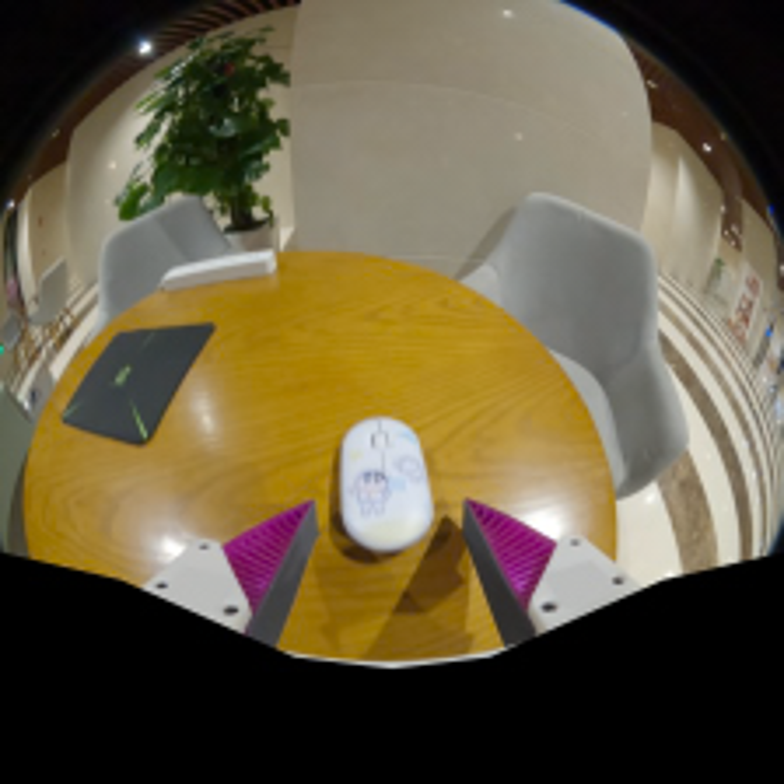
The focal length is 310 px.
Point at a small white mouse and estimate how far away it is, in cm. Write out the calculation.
Position in the image: (386, 488)
Edges: (341, 484), (428, 484)
Size in the image = 428 − 341 = 87 px
Actual size ≈ 5.8 cm
Depth = focal length × actual size / size in the image = 310 × 5.8 / 87 = 20.7 cm
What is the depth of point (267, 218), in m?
1.560
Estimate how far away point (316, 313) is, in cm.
37.5
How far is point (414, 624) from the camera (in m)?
0.151
